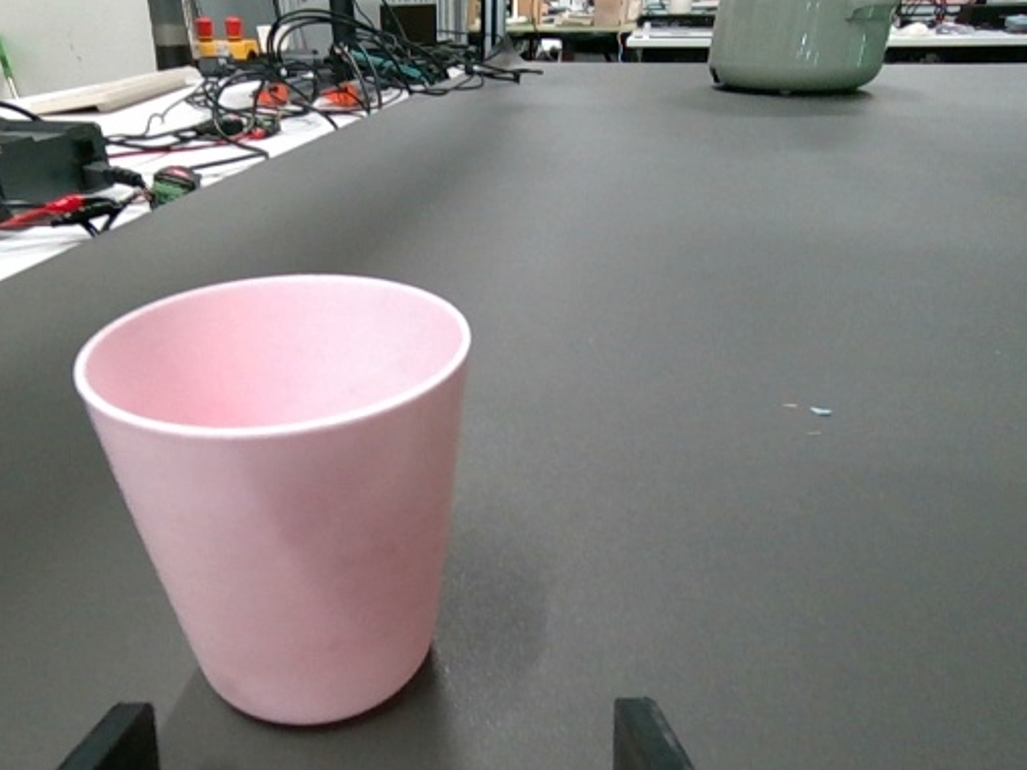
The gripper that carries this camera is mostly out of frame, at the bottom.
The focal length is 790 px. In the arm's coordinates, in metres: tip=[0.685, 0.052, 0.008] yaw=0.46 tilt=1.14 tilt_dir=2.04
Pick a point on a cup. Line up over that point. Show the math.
Cup: pixel (284, 490)
Where the gripper would land: (389, 753)
Gap right in the image ≈ -0.013 m
Gap up in the image ≈ 0.000 m
Image right, in the arm's axes = (cos(yaw), sin(yaw)) = (cos(0.46), sin(0.46)) = (0.896, 0.444)
Image up, in the arm's axes = (-sin(yaw), cos(yaw)) = (-0.444, 0.896)
Move = gap right × image right + gap up × image up = -0.013 × (0.896, 0.444) + 0.000 × (-0.444, 0.896) = (-0.012, -0.006) m
New position = tip + move = (0.685, 0.052) + (-0.012, -0.006) = (0.673, 0.046) m
Distance to move = √((-0.012)² + (-0.006)²) = 0.013 m
Lined up to begin with (within 0.02 m)? 0.013 < 0.02, so yes
